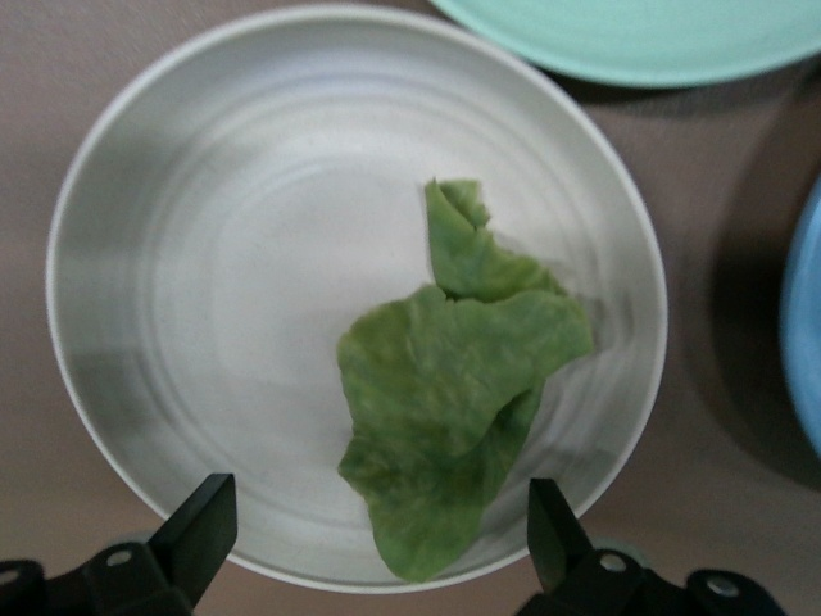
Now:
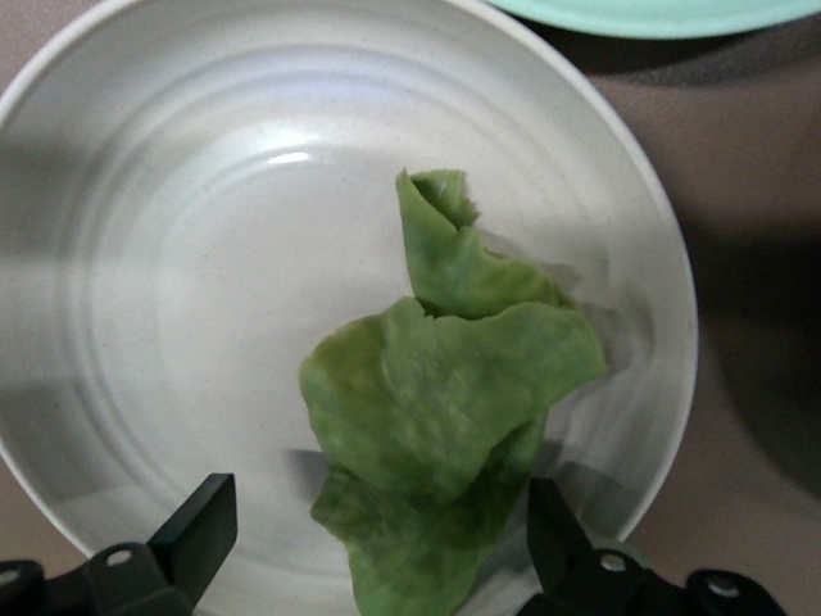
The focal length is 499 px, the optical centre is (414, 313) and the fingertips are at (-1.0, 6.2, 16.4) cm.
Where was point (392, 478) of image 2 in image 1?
[412, 436]
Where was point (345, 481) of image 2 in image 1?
[368, 442]
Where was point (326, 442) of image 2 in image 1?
[357, 405]
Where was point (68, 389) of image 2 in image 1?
[130, 358]
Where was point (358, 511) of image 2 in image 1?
[380, 467]
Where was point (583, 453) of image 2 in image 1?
[571, 420]
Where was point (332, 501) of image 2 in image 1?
[357, 459]
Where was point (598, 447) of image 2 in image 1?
[584, 415]
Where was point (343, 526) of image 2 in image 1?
[365, 481]
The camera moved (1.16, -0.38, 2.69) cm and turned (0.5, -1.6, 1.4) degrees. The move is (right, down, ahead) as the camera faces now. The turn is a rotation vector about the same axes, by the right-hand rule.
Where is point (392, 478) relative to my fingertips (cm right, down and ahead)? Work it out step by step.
In image 1: (412, 436)
Lens distortion: small
With the camera's turn undone = (412, 436) rotated by (-0.5, 1.6, -1.4) degrees = (429, 441)
Shift in x = 429 - 392 = 37 px
Pixels from centre = 429 - 414 = 15 px
Depth = (focal length · move right - pixels from centre · move ahead) / shift = (499 · 1.16 - 15 · 2.69) / 37 = (578.84 - 40.35) / 37 = 538.49 / 37 = 14.6 cm
Right of the camera = (x - centre x) · depth / focal length = (392 - 414) · 14.6 / 499 = -0.6 cm
Down from the camera = (y - centre y) · depth / focal length = (478 - 313) · 14.6 / 499 = 4.8 cm
Offset = (right, down, depth) - fingertips = (-0.6, 4.8, 14.6) - (-1.0, 6.2, 16.4) = (0.4, -1.4, -1.8) cm
Would the fingertips close on that exact spot? maybe
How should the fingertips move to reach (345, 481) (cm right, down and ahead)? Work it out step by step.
In image 1: (368, 442)
Lens distortion: small
With the camera's turn undone = (368, 442) rotated by (-0.5, 1.6, -1.4) degrees = (385, 447)
Shift in x = 385 - 345 = 40 px
Pixels from centre = 385 - 414 = -29 px
Depth = (focal length · move right - pixels from centre · move ahead) / shift = (499 · 1.16 - (-29) · 2.69) / 40 = (578.84 - (-78.01)) / 40 = 656.85 / 40 = 16.4 cm
Right of the camera = (x - centre x) · depth / focal length = (345 - 414) · 16.4 / 499 = -2.3 cm
Down from the camera = (y - centre y) · depth / focal length = (481 - 313) · 16.4 / 499 = 5.5 cm
Offset = (right, down, depth) - fingertips = (-2.3, 5.5, 16.4) - (-1.0, 6.2, 16.4) = (-1.3, -0.7, 0.0) cm
Would the fingertips close on that exact spot? yes
